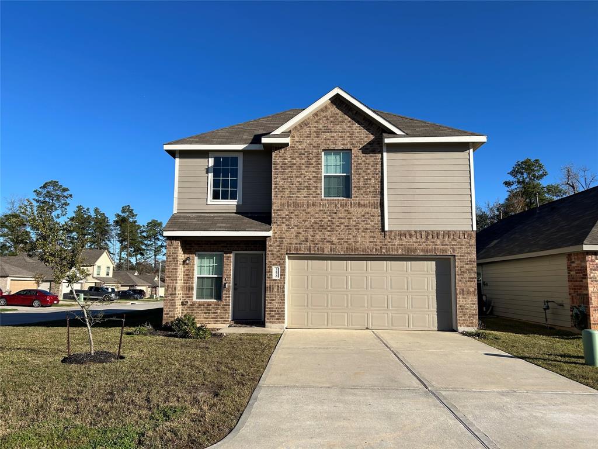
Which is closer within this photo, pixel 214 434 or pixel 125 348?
pixel 214 434

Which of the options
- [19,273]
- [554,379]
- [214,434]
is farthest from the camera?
[19,273]

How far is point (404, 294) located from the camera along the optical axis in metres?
11.9

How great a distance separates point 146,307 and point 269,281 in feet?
79.6

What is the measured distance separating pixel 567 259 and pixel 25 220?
14065 millimetres

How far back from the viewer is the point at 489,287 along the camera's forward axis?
18203 mm

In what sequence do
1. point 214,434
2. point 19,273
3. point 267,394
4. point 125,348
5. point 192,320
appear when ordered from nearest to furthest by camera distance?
point 214,434 < point 267,394 < point 125,348 < point 192,320 < point 19,273

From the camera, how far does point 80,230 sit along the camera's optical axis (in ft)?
26.3

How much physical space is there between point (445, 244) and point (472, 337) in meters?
2.67

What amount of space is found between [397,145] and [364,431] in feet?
30.7

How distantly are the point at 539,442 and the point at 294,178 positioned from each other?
30.0 feet

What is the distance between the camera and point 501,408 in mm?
5270

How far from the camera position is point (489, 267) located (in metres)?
18.1

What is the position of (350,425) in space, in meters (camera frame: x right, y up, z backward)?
(0.59, -2.30, -4.58)

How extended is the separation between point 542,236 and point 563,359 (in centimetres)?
744

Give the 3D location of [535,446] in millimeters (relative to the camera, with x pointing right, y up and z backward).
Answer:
(2421, -2277, -4109)

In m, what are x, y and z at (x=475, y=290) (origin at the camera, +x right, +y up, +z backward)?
(5.13, -1.92, -11.64)

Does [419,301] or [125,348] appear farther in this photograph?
[419,301]

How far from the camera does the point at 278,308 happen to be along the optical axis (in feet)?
38.1

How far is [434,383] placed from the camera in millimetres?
6340

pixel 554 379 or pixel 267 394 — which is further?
pixel 554 379

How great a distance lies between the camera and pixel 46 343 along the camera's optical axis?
31.2 feet

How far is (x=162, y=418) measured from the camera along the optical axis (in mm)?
4633
